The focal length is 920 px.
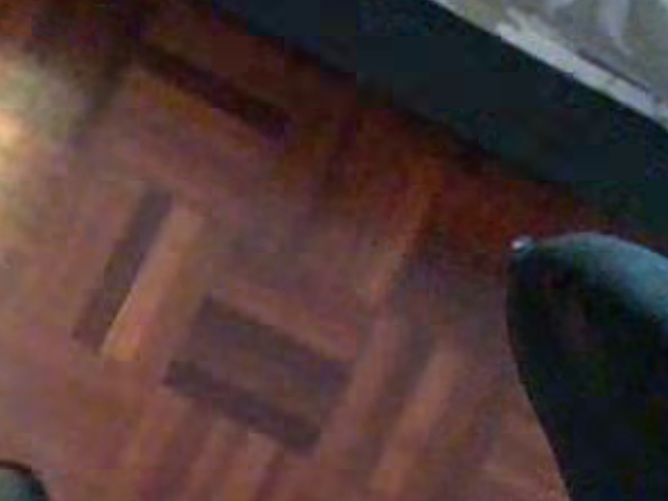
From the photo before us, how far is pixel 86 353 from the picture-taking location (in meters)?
0.636

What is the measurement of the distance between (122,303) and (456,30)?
0.289 m

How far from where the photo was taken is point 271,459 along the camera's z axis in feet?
2.174

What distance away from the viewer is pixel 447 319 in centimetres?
70.6

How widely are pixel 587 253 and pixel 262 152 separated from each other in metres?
0.592

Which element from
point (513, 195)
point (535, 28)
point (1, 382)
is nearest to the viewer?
point (535, 28)

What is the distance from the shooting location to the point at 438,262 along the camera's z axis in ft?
2.317

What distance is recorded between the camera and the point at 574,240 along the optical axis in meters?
0.099

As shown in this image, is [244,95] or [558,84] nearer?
[558,84]

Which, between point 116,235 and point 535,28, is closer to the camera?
point 535,28

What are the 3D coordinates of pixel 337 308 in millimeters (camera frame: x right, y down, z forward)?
(1, 44, 687)

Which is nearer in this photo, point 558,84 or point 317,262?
point 558,84

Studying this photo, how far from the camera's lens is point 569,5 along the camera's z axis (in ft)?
1.582

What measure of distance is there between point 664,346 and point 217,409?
59.7 cm

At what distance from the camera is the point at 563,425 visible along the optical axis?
9.5 cm

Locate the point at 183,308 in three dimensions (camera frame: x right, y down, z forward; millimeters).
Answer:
(-110, 42, 657)

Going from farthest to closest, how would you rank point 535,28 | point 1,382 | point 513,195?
point 513,195, point 1,382, point 535,28

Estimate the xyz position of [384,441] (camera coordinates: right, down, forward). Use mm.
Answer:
(37, 144, 685)

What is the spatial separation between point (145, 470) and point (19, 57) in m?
0.308

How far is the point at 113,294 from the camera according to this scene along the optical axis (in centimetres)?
64.5

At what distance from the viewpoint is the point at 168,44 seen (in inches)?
26.26
